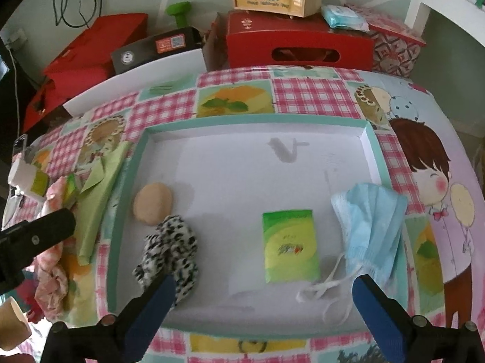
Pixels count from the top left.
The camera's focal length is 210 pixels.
If the green tissue pack were packed so it is in the same image column as the blue face mask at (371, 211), would that mean pushing it right?

Yes

If the picture were gradually cropped from its right side, which of the blue face mask or the green tissue pack would survive longer?

The green tissue pack

